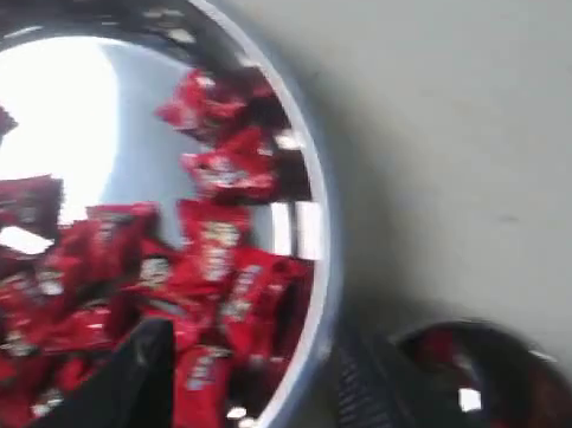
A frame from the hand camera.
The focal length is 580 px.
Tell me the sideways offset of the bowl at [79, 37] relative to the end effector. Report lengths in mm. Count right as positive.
-81
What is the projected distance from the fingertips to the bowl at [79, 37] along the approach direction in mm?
180
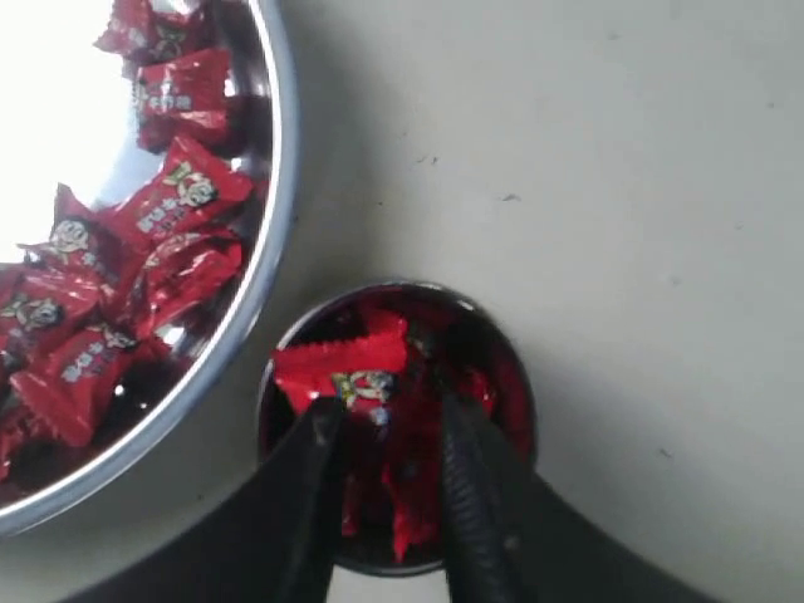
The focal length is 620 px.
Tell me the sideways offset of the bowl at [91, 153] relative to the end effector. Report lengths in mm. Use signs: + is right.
-103
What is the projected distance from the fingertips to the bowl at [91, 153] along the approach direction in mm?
112
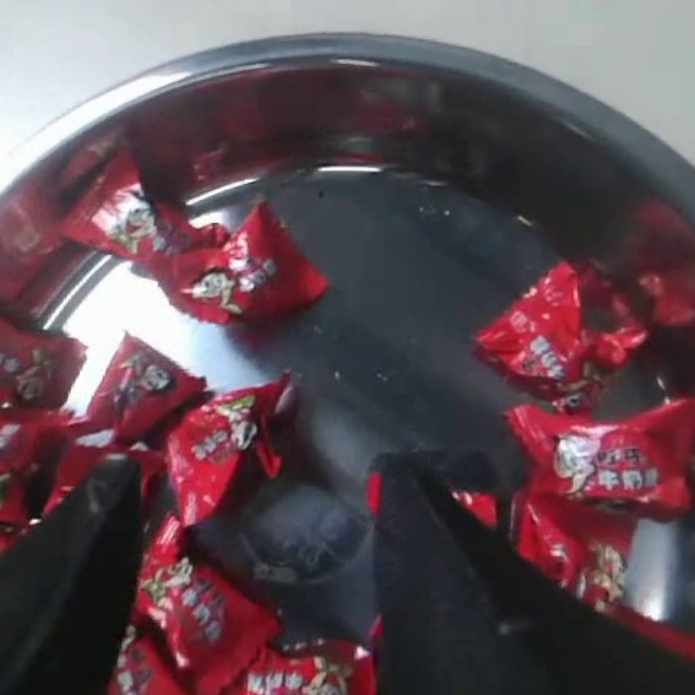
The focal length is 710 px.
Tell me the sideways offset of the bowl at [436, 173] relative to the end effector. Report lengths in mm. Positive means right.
49
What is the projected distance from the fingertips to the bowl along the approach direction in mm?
96
